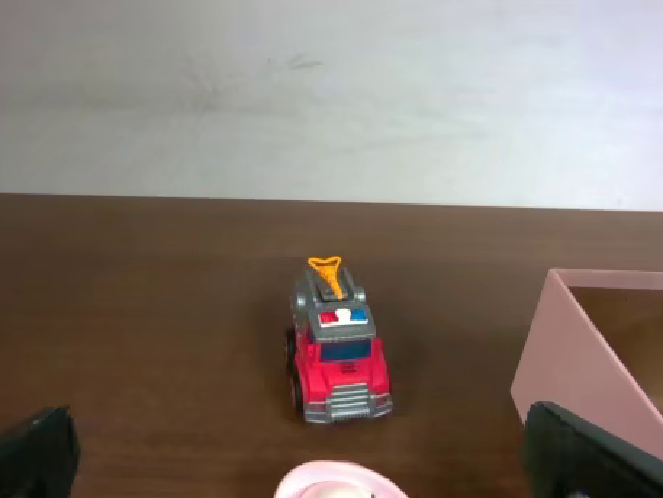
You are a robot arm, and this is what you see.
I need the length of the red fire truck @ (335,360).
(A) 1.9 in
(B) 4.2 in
(B) 4.2 in

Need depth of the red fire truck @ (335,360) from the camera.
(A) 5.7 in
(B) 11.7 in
(B) 11.7 in

